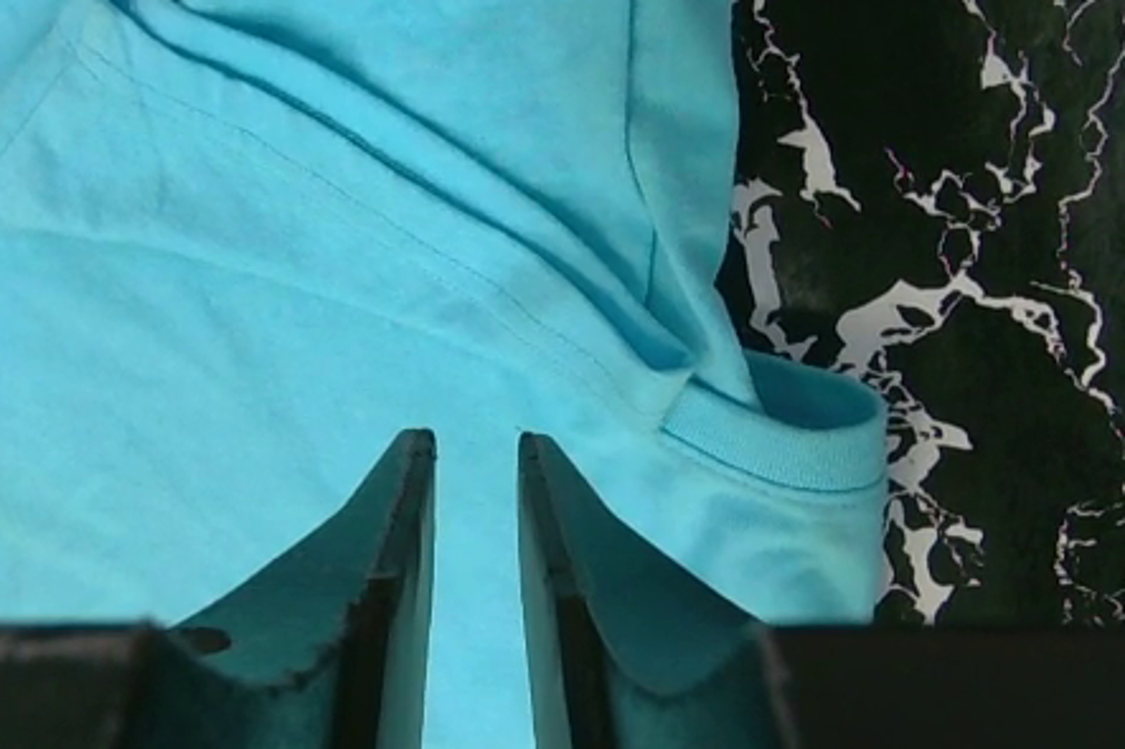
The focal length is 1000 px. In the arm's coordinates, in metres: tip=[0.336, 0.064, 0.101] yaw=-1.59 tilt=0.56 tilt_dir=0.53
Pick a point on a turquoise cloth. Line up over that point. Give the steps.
Turquoise cloth: pixel (234, 112)
Where the gripper would land: (587, 282)
Offset right in the image ≈ -0.083 m
Offset up in the image ≈ 0.033 m
Image right, in the arm's axes = (cos(yaw), sin(yaw)) = (cos(-1.59), sin(-1.59)) = (-0.019, -1.000)
Image up, in the arm's axes = (-sin(yaw), cos(yaw)) = (1.000, -0.019)
Move = offset right · image right + offset up · image up = -0.083 · (-0.019, -1.000) + 0.033 · (1.000, -0.019) = (0.035, 0.082) m
Target = tip + move = (0.336, 0.064) + (0.035, 0.082) = (0.371, 0.146) m
Distance to move = √(0.035² + 0.082²) = 0.089 m
Already lined up (within 0.02 m)? 0.089 ≥ 0.02, so no
